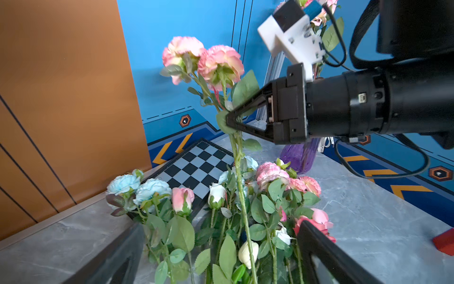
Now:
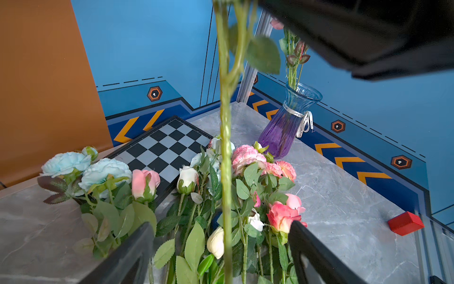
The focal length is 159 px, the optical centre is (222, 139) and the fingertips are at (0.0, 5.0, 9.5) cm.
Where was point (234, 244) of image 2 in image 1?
[263, 255]
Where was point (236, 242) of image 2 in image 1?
[266, 253]
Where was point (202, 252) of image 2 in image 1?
[235, 263]
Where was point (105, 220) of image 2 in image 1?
[156, 230]
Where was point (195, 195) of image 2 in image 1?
[225, 210]
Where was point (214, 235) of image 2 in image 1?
[244, 247]
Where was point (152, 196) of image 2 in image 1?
[189, 211]
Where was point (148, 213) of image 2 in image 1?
[188, 225]
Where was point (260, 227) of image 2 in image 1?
[288, 240]
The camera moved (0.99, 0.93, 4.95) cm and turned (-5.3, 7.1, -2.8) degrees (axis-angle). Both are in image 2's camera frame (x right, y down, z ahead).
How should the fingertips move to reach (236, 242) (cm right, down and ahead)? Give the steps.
Match in image 1: (266, 253)
Lens distortion: small
Without the rotation = (266, 253) rotated by (5.3, -7.1, 2.8) degrees = (239, 231)
Disparity in y = 231 − 242 = -11 px
Pixels from centre = 231 − 139 = 92 px
Depth = (focal length × move down − pixels from centre × move ahead) ÷ disparity = (159 × 0.93 − 92 × 4.95) ÷ (-11) = (147.87 − 455.4) ÷ (-11) = -307.53 ÷ (-11) = 28.0 cm
Right of the camera ≈ 2.5 cm
Down from the camera ≈ 17.0 cm
From the fingertips = (right, down, depth) − fingertips = (2.5, 17.0, 28.0) − (0.0, 5.0, 9.5) = (2.5, 12.0, 18.5) cm
Between the fingers? no
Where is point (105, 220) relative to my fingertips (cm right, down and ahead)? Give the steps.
Match in image 1: (156, 230)
Lens distortion: small
Without the rotation = (156, 230) rotated by (5.3, -7.1, 2.8) degrees = (131, 213)
Disparity in x = 131 − 105 = 26 px
Pixels from centre = 131 − 222 = -91 px
Depth = (focal length × move right − pixels from centre × move ahead) ÷ disparity = (159 × 0.99 − (-91) × 4.95) ÷ 26 = (157.41 − (-450.45)) ÷ 26 = 607.86 ÷ 26 = 23.4 cm
Right of the camera ≈ -17.3 cm
Down from the camera ≈ 11.2 cm
From the fingertips = (right, down, depth) − fingertips = (-17.3, 11.2, 23.4) − (0.0, 5.0, 9.5) = (-17.3, 6.2, 13.9) cm
Between the fingers? no
